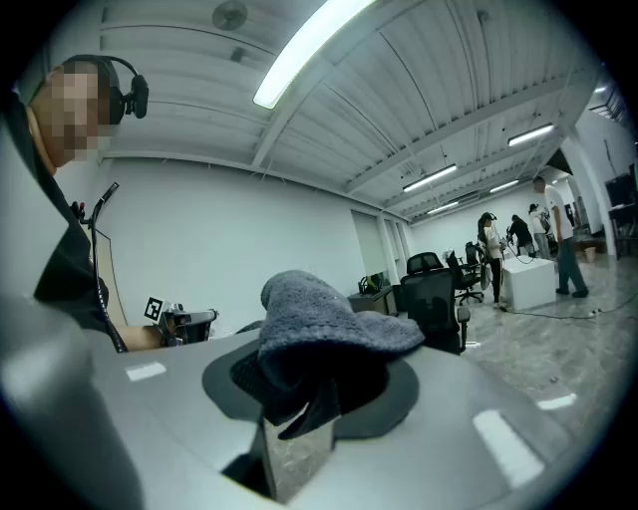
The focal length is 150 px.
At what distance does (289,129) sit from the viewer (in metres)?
1.555

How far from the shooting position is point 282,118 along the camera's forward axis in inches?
46.92

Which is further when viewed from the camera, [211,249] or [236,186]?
[236,186]

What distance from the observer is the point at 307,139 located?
177.0 cm

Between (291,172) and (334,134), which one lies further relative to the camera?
(291,172)

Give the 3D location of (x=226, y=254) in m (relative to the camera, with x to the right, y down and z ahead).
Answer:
(-1.003, 0.025, 1.569)

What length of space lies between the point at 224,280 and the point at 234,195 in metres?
1.093

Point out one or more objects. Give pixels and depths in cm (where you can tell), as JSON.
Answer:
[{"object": "chair", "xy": [436, 300], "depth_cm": 114.2}, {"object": "cloth", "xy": [320, 324]}]

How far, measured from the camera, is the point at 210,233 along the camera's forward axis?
1.508m

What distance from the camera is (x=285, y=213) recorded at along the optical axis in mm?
2202

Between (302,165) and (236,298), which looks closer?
(236,298)

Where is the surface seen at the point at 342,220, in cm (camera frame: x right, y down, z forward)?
(55.8, -65.3, 304.1)

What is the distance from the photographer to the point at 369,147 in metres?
2.046

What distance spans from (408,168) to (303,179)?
2.257 meters

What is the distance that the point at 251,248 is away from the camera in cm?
176.7

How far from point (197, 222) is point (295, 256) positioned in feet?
4.290

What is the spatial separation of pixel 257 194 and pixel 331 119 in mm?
1392

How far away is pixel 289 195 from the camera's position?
234.3 centimetres
